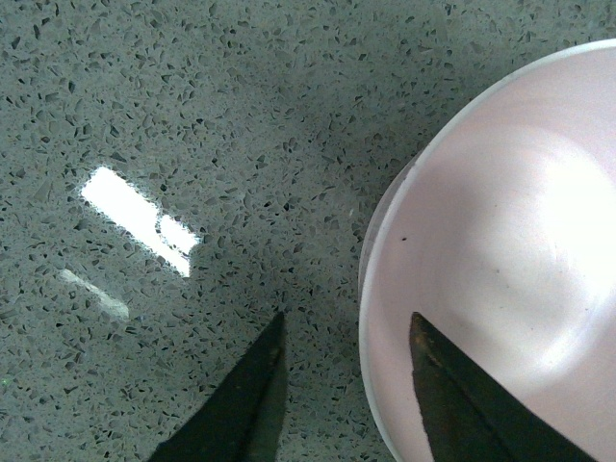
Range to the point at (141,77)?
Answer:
Depth: 4.3 in.
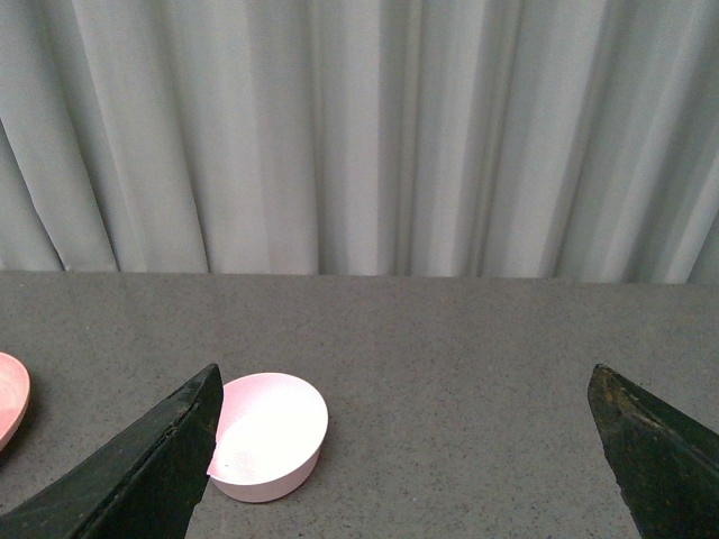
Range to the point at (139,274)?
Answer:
Depth: 27.4 in.
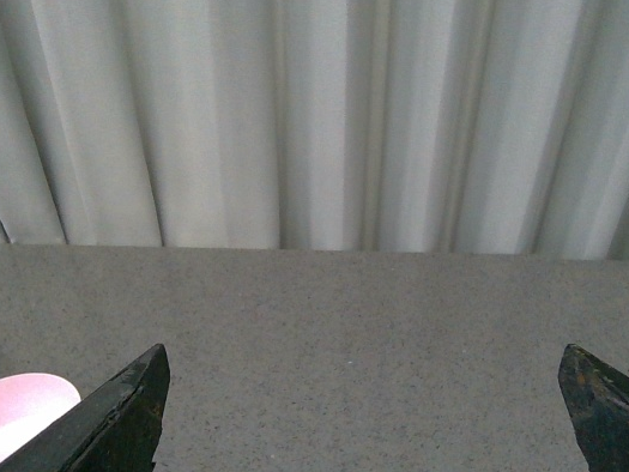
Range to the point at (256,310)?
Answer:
Depth: 22.5 in.
